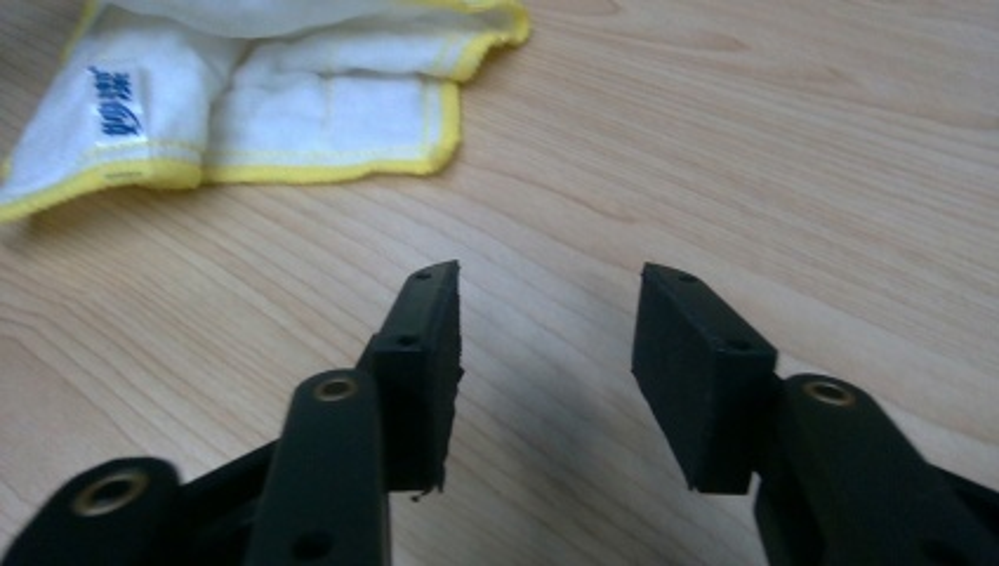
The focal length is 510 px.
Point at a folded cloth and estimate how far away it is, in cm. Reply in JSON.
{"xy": [269, 107], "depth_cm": 17.8}
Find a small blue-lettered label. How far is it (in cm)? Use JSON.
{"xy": [116, 102], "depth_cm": 14.4}
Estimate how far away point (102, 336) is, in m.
0.137
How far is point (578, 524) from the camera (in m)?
0.110
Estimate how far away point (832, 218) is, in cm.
14.7
